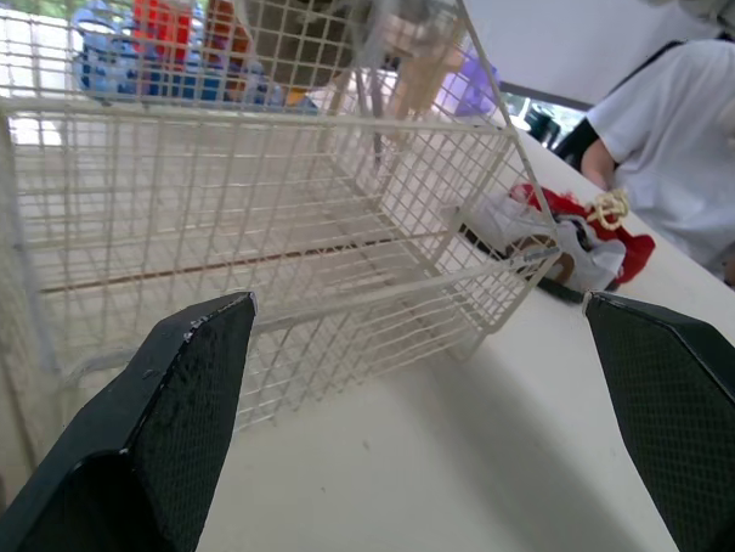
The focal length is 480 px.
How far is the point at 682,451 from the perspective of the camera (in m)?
0.069

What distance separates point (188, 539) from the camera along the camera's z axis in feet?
0.224

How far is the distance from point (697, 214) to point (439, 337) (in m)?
1.152

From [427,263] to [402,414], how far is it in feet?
0.450

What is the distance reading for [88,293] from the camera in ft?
0.726

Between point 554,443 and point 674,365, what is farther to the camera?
point 554,443

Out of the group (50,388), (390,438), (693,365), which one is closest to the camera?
(693,365)

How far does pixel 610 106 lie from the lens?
120.1cm

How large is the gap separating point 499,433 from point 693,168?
1148 mm

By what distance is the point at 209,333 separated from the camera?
7.8 cm

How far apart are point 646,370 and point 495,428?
0.205 m

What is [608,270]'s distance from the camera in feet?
1.275

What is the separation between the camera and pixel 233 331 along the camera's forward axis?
0.090 meters

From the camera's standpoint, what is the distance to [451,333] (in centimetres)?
29.9

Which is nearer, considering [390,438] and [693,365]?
[693,365]

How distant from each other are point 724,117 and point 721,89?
6.1cm

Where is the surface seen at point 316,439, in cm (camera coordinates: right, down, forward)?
(-2.3, 7.5, 22.3)

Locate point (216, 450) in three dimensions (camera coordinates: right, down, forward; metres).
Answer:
(-0.024, 0.028, 0.079)

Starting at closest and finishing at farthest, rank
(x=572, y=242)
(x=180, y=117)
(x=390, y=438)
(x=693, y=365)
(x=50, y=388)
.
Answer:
(x=693, y=365) → (x=50, y=388) → (x=180, y=117) → (x=390, y=438) → (x=572, y=242)

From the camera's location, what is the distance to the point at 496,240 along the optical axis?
0.390 metres

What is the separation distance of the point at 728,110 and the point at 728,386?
50.32 inches

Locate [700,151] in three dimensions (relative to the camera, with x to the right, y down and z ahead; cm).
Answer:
(77.7, -29.1, 109.1)

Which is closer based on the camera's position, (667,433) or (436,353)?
(667,433)
